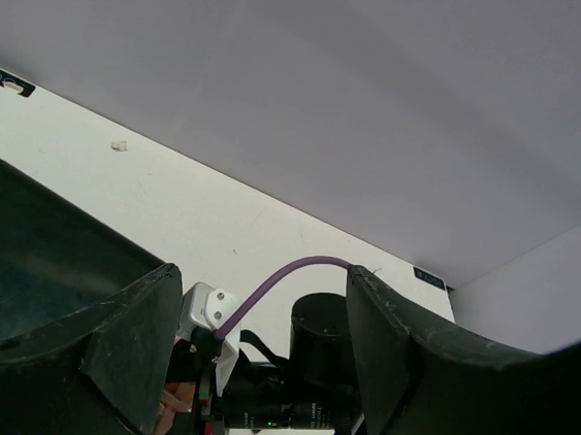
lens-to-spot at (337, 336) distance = 0.302 m
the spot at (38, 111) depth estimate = 0.627 m
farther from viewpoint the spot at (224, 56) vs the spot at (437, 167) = The spot at (437, 167)
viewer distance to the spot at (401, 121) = 0.704 m
